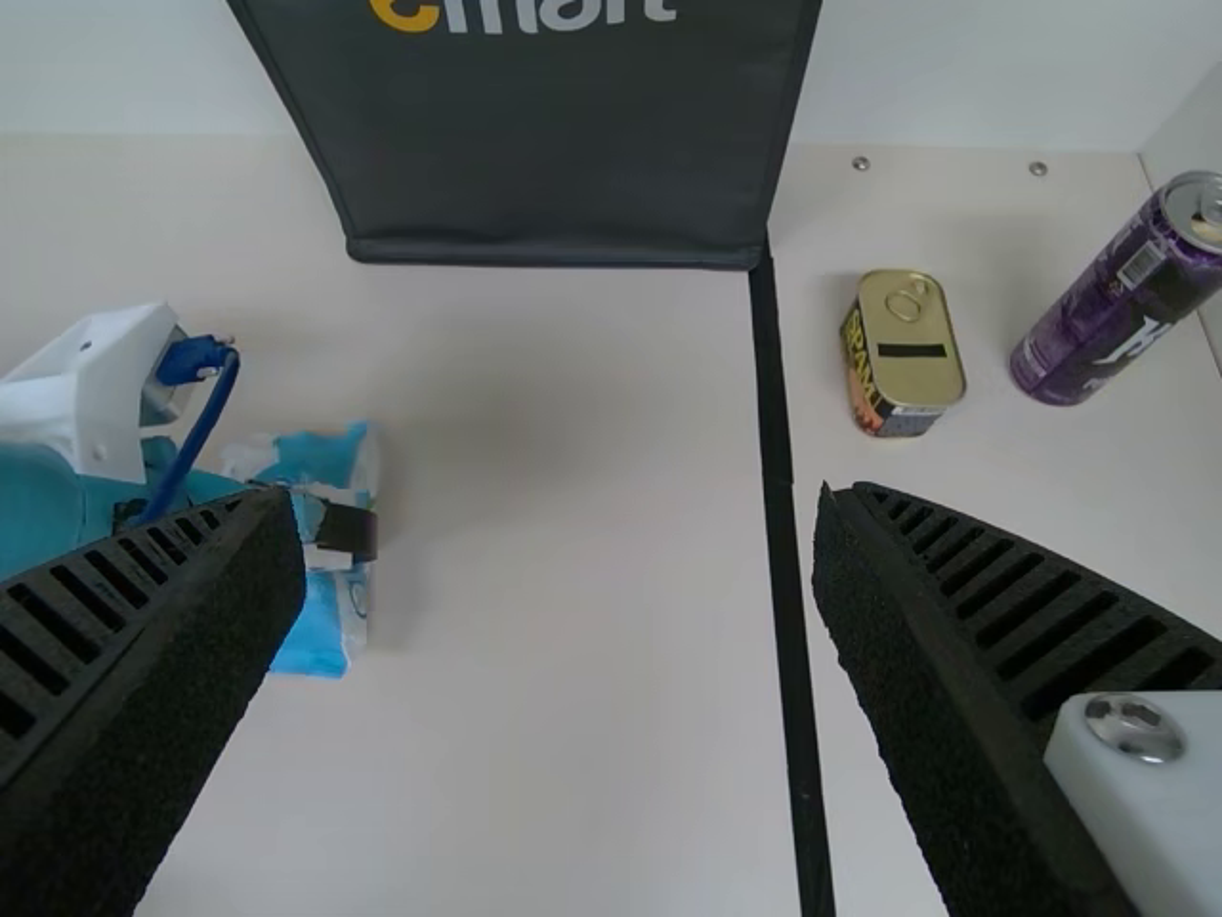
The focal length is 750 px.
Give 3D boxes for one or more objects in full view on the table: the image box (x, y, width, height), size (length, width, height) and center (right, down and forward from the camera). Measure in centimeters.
1. rectangular metal food can: [840, 269, 126, 168]; [10.5, 6.3, 4.9]; [18.3, -6.3, 48.7] cm

